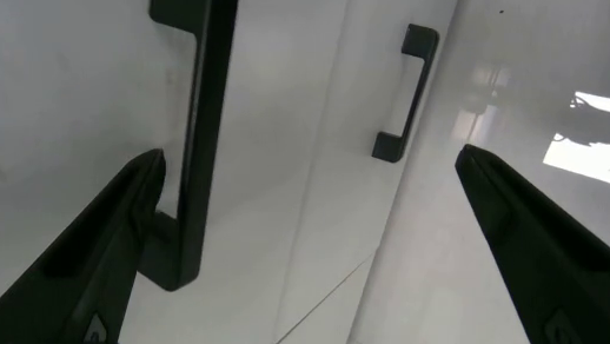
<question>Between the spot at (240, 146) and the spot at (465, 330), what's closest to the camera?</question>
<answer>spot at (240, 146)</answer>
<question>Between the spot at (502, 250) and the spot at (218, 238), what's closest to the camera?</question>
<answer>spot at (502, 250)</answer>
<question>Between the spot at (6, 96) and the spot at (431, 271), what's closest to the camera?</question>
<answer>spot at (6, 96)</answer>
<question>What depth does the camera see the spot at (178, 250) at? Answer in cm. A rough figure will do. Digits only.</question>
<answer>12</answer>
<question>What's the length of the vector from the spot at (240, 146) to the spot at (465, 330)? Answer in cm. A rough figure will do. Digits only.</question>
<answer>47</answer>
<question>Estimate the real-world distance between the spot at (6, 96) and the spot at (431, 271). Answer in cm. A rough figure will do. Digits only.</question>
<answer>52</answer>
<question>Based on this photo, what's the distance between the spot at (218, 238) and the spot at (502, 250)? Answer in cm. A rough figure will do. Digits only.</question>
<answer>12</answer>
